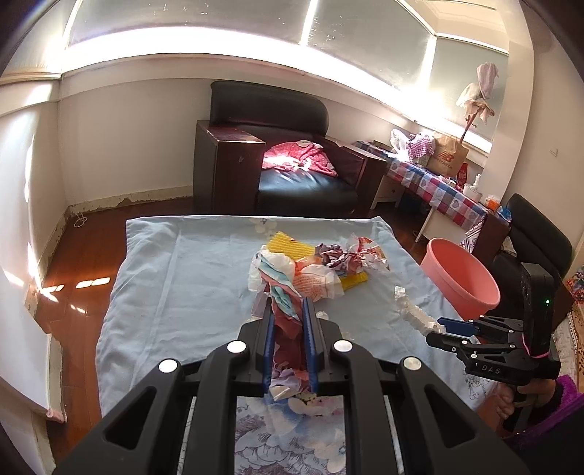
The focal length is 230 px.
What's the depth of the surface at (97, 253) in this frame, in cm?
Maybe 85.9 centimetres.
What's the depth of the surface at (161, 214) in this frame, in cm?
Maybe 122.7 centimetres.
What's the depth of the surface at (202, 85) in this frame, in cm?
Maybe 101.0 centimetres.
